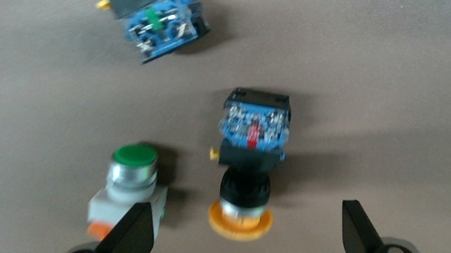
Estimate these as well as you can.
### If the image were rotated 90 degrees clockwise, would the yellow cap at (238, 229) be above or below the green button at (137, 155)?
below

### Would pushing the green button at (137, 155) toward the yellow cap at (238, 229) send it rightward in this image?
yes

